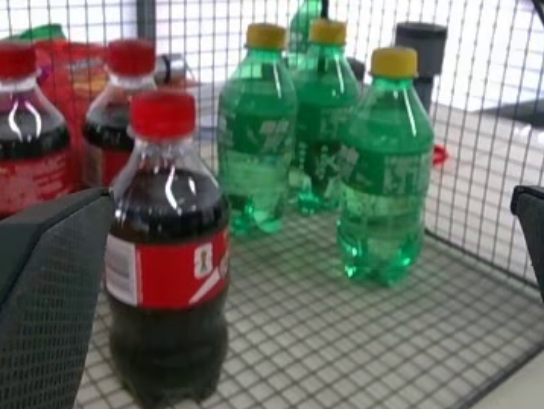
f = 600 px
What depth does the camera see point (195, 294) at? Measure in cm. 27.3 cm
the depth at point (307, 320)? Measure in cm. 37.5 cm
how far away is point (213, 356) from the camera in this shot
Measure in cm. 29.8 cm
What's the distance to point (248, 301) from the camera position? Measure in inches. 15.3 in
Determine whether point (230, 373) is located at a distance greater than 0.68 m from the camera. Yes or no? No
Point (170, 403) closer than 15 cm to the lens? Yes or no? No
